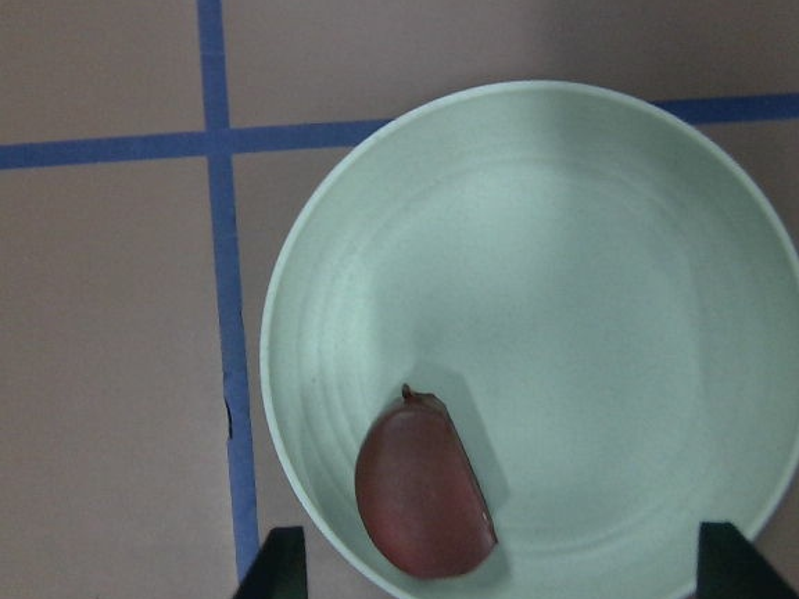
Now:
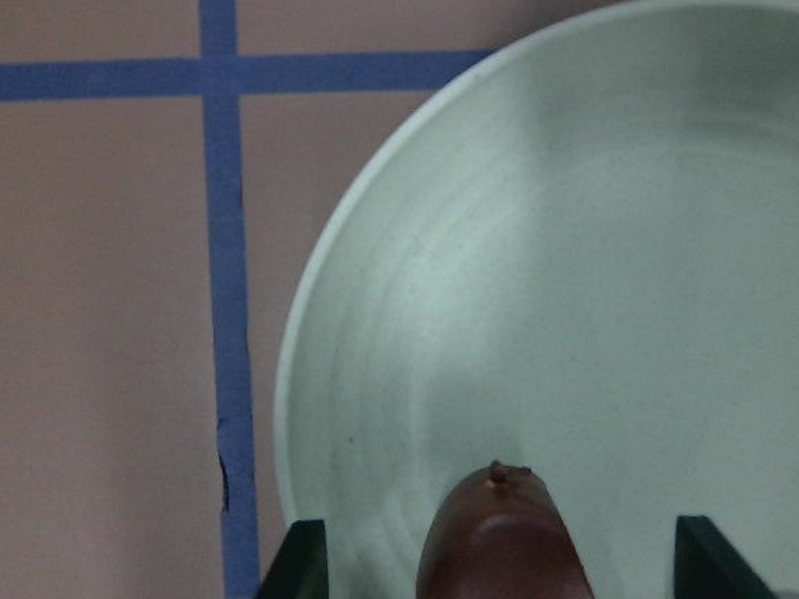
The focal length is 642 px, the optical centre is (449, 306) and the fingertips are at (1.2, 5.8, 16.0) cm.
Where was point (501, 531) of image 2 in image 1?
[410, 435]
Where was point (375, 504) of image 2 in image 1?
[331, 423]
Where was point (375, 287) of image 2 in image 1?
[325, 276]
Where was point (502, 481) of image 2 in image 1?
[410, 398]
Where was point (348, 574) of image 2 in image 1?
[314, 470]
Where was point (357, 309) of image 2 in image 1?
[313, 291]
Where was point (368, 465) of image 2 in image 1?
[326, 397]
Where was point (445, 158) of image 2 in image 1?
[367, 188]
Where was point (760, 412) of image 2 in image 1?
[586, 349]
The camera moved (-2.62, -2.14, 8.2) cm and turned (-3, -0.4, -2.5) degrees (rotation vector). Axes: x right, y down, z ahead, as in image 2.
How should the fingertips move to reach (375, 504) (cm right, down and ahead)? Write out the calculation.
Match in image 1: (331, 423)
Lens distortion: small
Corrected for the turn = (331, 423) rotated by (3, 0.4, 2.5) degrees = (332, 383)
Shift in y = 383 − 504 = -121 px
Pixels from centre = 383 − 306 = 77 px
Depth = (focal length × move down − pixels from centre × move ahead) / shift = (642 × (-2.14) − 77 × 8.2) / (-121) = (-1373.88 − 631.4) / (-121) = -2005.28 / (-121) = 16.6 cm
Right of the camera = (x − centre x) × depth / focal length = (375 − 449) × 16.6 / 642 = -1.9 cm
Down from the camera = (y − centre y) × depth / focal length = (504 − 306) × 16.6 / 642 = 5.1 cm
From the fingertips = (right, down, depth) − fingertips = (-1.9, 5.1, 16.6) − (1.2, 5.8, 16.0) = (-3.1, -0.7, 0.6) cm
If I closed now, would that point be between the fingertips? maybe
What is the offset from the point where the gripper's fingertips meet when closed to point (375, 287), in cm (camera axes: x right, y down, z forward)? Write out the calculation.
Match in image 1: (325, 276)
Lens distortion: small
Corrected for the turn = (325, 276) rotated by (3, 0.4, 2.5) degrees = (331, 237)
Shift in y = 237 − 287 = -50 px
Pixels from centre = 237 − 306 = -69 px
Depth = (focal length × move down − pixels from centre × move ahead) / shift = (642 × (-2.14) − (-69) × 8.2) / (-50) = (-1373.88 − (-565.8)) / (-50) = -808.08 / (-50) = 16.2 cm
Right of the camera = (x − centre x) × depth / focal length = (375 − 449) × 16.2 / 642 = -1.9 cm
Down from the camera = (y − centre y) × depth / focal length = (287 − 306) × 16.2 / 642 = -0.5 cm
From the fingertips = (right, down, depth) − fingertips = (-1.9, -0.5, 16.2) − (1.2, 5.8, 16.0) = (-3.1, -6.3, 0.2) cm
If I closed now, would that point be between the fingertips? no
